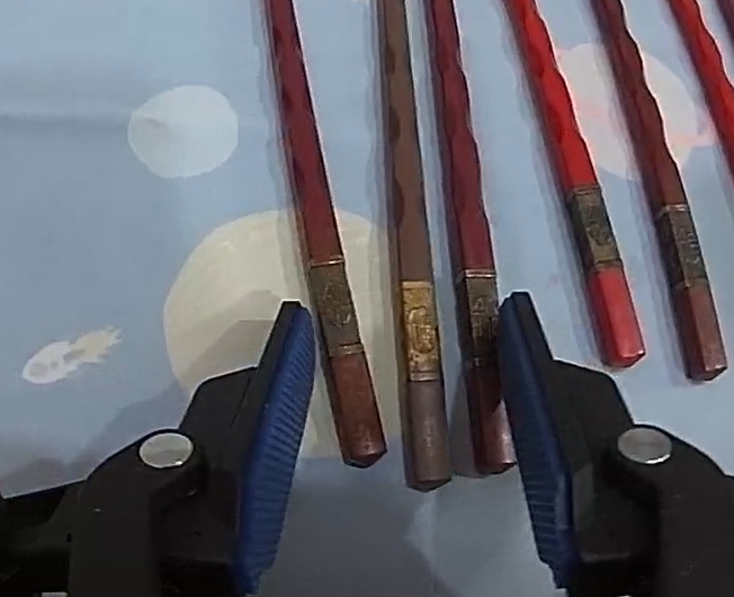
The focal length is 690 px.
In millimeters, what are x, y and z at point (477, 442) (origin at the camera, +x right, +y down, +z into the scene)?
(21, 28, 130)

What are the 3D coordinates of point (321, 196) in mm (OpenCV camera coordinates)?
(-9, -21, 142)

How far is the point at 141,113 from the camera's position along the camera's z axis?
14.6 centimetres

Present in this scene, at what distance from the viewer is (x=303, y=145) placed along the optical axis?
0.479 ft

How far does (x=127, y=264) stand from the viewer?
0.14m

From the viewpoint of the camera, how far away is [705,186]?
156 millimetres

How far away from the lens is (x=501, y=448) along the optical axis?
0.13 m

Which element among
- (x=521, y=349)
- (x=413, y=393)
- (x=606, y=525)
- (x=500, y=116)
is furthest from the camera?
(x=500, y=116)

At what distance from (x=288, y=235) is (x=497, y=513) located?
69 millimetres

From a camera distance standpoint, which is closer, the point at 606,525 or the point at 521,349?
the point at 606,525

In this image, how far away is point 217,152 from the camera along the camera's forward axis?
0.476ft

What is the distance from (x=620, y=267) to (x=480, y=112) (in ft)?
0.16

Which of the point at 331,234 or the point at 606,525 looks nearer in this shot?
the point at 606,525

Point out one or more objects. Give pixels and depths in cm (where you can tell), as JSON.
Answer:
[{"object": "gold band", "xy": [419, 330]}, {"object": "dark red chopstick", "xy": [295, 106], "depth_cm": 14.9}]

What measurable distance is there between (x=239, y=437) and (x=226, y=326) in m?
0.05

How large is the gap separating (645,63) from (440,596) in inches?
5.50

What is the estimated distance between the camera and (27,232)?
134 millimetres

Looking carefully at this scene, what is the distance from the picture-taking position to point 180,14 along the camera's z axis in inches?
6.12
